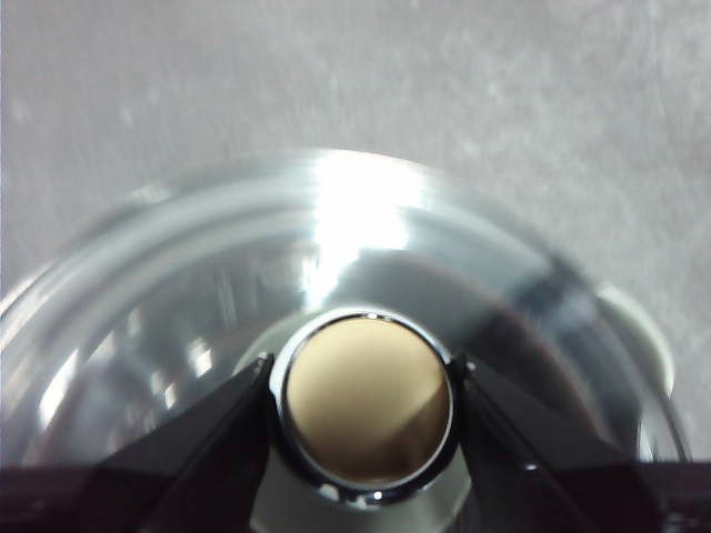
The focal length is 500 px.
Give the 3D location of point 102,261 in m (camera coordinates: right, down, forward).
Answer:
(-0.109, -0.002, 0.212)

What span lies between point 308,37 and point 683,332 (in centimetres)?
42.2

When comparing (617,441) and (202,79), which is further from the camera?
(202,79)

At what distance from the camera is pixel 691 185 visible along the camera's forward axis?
0.461 metres

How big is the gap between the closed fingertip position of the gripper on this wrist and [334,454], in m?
0.030

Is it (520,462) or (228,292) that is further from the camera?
(228,292)

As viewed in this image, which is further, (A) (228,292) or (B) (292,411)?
(A) (228,292)

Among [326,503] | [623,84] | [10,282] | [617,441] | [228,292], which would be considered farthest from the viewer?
[623,84]

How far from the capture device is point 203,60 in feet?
1.518

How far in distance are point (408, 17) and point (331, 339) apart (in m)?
0.513

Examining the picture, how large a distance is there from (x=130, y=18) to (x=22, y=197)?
0.220 m

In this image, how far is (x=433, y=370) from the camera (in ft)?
0.384

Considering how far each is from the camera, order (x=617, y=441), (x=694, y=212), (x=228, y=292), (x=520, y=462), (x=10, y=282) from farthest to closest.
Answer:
(x=694, y=212)
(x=10, y=282)
(x=228, y=292)
(x=617, y=441)
(x=520, y=462)

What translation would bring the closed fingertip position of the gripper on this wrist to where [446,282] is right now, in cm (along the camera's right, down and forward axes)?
(3.6, -2.0, 8.5)

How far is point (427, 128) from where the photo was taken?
0.457 metres

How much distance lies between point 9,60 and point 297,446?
1.592 ft

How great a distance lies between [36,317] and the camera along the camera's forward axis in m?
0.196

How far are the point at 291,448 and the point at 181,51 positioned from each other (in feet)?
1.491

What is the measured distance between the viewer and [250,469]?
0.113 m

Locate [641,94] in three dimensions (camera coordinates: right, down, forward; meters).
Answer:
(0.286, -0.177, 0.521)

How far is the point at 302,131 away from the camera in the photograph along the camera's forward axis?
1.423ft

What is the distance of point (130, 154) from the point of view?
15.55 inches

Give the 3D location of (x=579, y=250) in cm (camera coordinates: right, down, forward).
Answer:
(17.3, -1.4, 40.6)

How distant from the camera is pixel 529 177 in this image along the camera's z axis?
0.442 m

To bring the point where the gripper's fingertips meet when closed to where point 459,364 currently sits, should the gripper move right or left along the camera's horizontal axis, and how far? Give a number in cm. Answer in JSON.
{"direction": "right", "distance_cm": 2.4}

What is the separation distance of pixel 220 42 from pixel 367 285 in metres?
0.367

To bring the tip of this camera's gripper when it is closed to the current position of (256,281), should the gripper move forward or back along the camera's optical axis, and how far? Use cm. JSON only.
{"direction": "forward", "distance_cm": 8.9}
